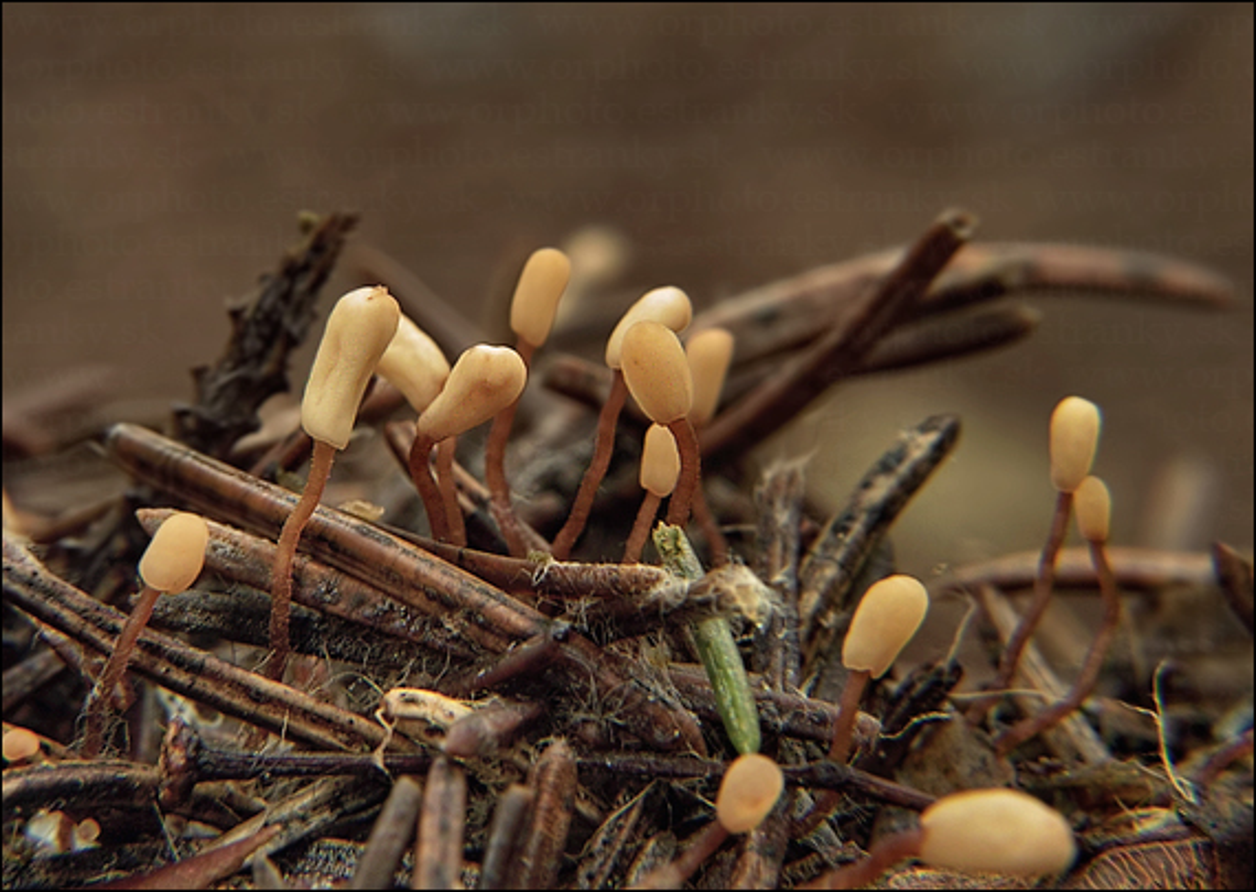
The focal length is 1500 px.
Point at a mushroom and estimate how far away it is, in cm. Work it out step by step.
Location: (329, 428)
Endpoints: (267, 675), (369, 287)
Span in pixels = √((369 - 267)² + (675 - 287)²) = 401 px
Actual span ≈ 1.1 cm
Depth = focal length · actual span / span in pixels = 1500 · 1.1 / 401 = 4.1 cm
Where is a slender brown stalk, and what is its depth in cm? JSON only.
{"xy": [289, 556], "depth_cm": 4.2}
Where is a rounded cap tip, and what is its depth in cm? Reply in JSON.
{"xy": [997, 833], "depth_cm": 3.6}
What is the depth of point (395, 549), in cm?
4.3
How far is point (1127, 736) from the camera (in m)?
0.05
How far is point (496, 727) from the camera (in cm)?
3.9
